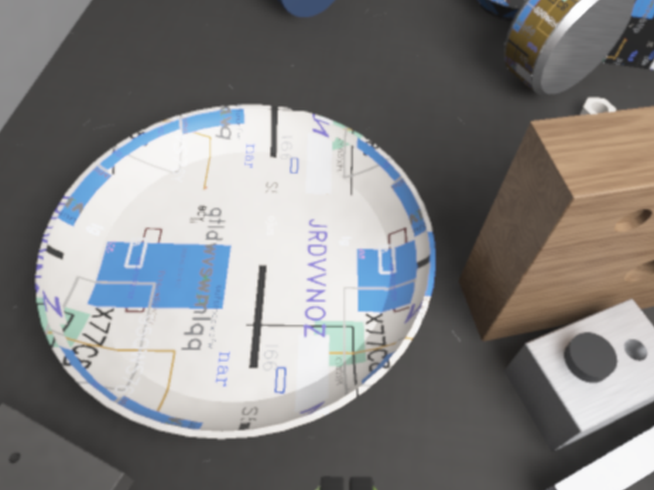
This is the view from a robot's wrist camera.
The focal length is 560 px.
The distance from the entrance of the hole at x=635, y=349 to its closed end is 0.011 m.
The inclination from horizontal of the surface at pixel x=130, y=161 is 46°.
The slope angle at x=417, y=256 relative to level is 47°.
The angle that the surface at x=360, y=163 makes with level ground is 44°.
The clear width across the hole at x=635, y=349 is 0.011 m.
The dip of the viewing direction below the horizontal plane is 57°.
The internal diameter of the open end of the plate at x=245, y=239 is 0.185 m.
